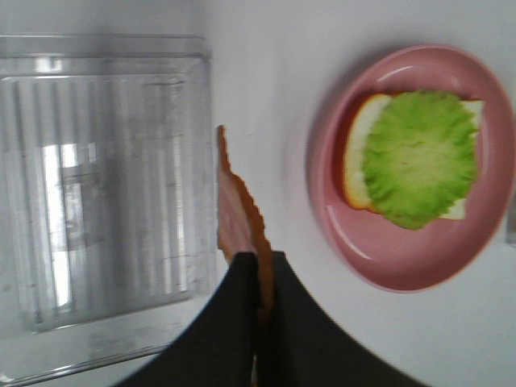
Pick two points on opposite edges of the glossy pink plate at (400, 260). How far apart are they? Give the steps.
Actual size ≈ 20.3 cm
Edges: (338, 254), (494, 76)
Size in the image = √((494 − 338)² + (254 − 76)²) = 237 px
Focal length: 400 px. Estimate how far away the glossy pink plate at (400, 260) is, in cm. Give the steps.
Depth = focal length × actual size ÷ size in the image = 400 × 20.3 ÷ 237 = 34.3 cm
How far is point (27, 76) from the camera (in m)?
0.256
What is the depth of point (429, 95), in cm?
32.7
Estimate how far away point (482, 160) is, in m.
0.381
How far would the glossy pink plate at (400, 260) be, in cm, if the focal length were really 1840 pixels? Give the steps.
Depth = focal length × actual size ÷ size in the image = 1840 × 20.3 ÷ 237 = 157.6 cm
